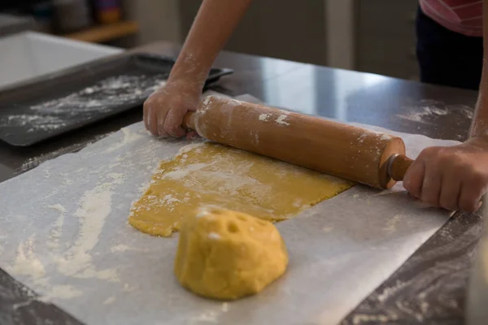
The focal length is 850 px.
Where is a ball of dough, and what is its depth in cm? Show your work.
Position in the image: (228, 253)
Opposite edges: (177, 253), (287, 256)
Apparent size = √((287 - 177)² + (256 - 253)²) = 110 px
Physical size ≈ 11.9 cm
Depth = focal length · physical size / apparent size = 850 · 11.9 / 110 = 92.0 cm
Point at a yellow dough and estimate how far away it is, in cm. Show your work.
Position in the image: (228, 188)
Opposite edges: (133, 204), (351, 183)
Apparent size = √((351 - 133)² + (204 - 183)²) = 219 px
Physical size ≈ 28.3 cm
Depth = focal length · physical size / apparent size = 850 · 28.3 / 219 = 109.8 cm
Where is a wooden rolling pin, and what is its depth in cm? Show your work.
Position in the image: (302, 140)
Opposite edges: (186, 114), (407, 167)
Apparent size = √((407 - 186)² + (167 - 114)²) = 227 px
Physical size ≈ 29.8 cm
Depth = focal length · physical size / apparent size = 850 · 29.8 / 227 = 111.6 cm
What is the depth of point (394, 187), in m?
1.072
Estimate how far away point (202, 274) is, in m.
0.911
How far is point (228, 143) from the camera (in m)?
1.192
